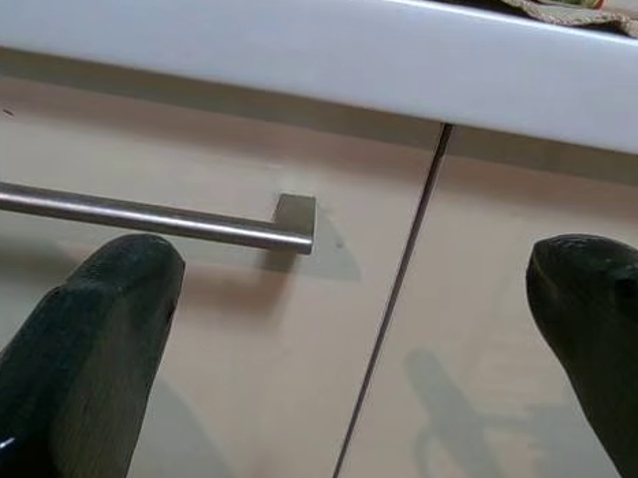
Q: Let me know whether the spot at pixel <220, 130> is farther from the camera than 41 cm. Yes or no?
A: No
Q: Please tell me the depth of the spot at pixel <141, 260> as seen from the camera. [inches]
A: Approximately 3.5 in.
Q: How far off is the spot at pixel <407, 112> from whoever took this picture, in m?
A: 0.191 m or so.
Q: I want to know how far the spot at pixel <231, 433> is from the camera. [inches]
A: Its depth is about 12.3 in.
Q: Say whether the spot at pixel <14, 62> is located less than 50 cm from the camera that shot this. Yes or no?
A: Yes
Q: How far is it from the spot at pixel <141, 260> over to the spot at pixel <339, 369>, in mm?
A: Looks like 205 mm.
